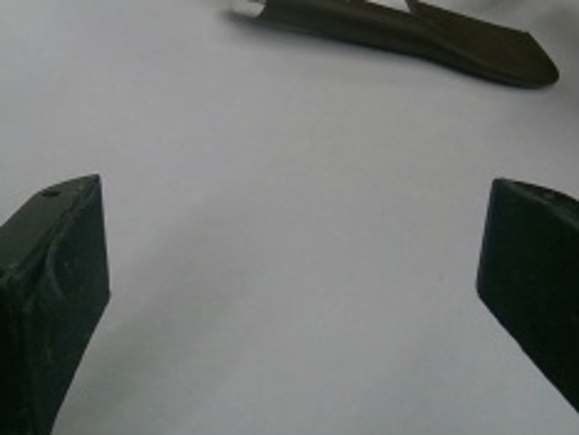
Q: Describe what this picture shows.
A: Two dark gripper fingers are held apart over a plain pale surface, with a long, dark brownish object with a shiny end lying near the top of the view.
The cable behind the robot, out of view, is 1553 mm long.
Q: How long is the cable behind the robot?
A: The cable behind the robot is 1553 mm long.
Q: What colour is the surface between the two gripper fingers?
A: The surface is a pale grey or off-white.
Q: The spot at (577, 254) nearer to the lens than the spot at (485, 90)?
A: yes
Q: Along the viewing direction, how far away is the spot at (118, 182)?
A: 16.2 cm
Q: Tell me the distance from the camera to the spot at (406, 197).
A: 21.9 cm
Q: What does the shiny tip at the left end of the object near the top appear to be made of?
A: Metal or shiny plastic
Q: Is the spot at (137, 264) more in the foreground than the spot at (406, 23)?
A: yes
